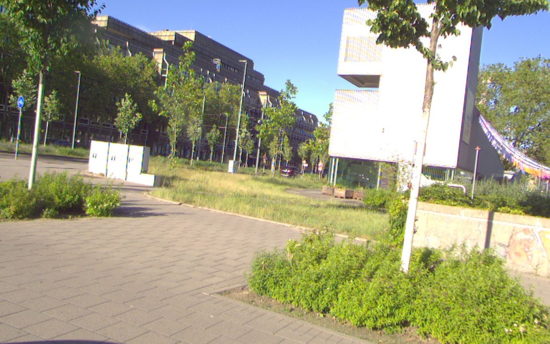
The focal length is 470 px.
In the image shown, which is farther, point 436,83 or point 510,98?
point 510,98

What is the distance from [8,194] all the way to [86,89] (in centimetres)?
7297

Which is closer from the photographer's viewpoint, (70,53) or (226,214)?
(70,53)

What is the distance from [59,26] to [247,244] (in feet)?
18.1

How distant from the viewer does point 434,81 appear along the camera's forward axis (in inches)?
204

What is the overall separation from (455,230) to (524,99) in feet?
213

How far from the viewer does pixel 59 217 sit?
8.18 meters

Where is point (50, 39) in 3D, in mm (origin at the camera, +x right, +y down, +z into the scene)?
(-4159, -2362, 8806)

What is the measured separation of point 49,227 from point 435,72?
19.7 ft

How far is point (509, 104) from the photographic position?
67373 mm

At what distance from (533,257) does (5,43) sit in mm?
60704

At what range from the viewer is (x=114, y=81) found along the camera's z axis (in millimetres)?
74448

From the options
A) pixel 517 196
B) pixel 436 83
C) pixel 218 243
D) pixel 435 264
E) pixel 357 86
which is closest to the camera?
pixel 436 83

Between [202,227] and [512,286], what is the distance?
566 centimetres

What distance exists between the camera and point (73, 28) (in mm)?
8953

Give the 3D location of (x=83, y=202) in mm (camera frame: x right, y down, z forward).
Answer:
(-3666, 570, 9054)

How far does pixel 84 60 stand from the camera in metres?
9.19

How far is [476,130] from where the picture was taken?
36.8m

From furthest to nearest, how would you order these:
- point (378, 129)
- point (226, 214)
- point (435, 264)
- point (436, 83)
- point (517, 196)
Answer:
point (378, 129) → point (517, 196) → point (226, 214) → point (435, 264) → point (436, 83)

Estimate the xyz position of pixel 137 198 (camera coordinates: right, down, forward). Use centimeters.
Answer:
(-366, 67, 1253)

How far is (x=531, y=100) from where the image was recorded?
64227 millimetres

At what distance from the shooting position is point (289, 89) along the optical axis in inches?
1493

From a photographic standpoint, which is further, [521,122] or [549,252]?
[521,122]
